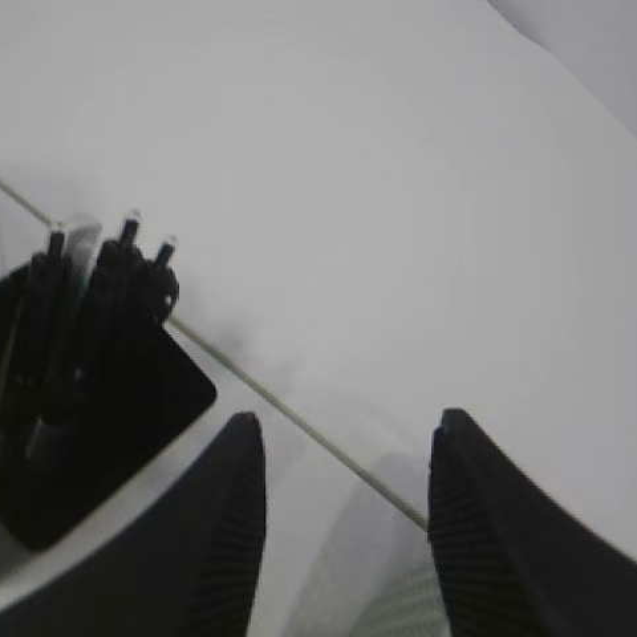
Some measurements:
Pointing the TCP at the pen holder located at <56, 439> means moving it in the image down.
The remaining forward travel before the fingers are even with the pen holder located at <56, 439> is 7.5 cm.
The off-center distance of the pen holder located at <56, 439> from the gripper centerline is 9.1 cm left.
